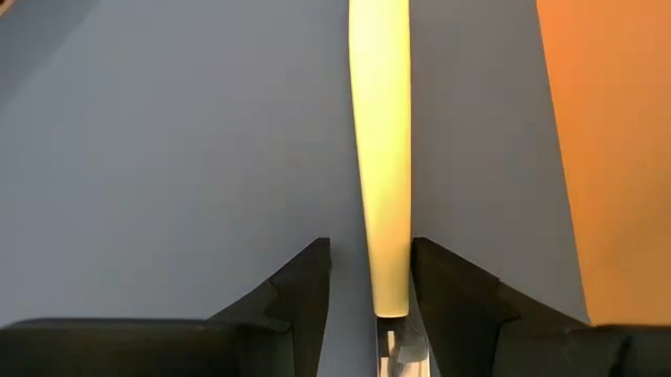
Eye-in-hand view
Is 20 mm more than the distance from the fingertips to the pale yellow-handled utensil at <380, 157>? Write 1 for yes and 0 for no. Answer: 0
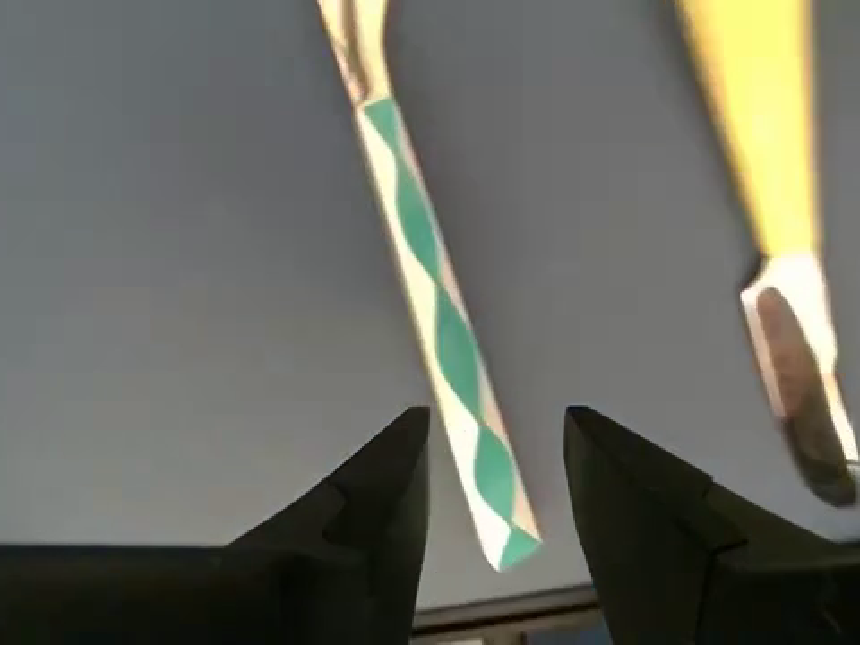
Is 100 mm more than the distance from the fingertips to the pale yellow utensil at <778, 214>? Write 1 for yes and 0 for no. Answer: 1
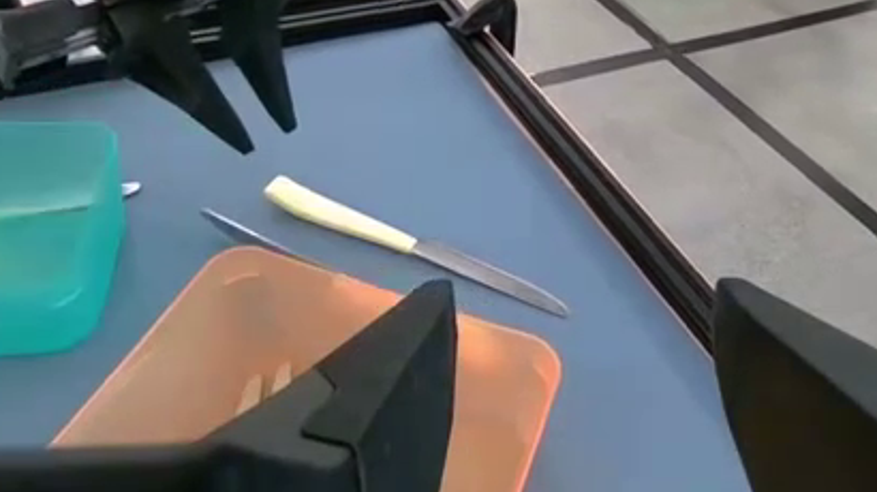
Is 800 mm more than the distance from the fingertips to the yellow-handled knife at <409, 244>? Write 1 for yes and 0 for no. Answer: 1
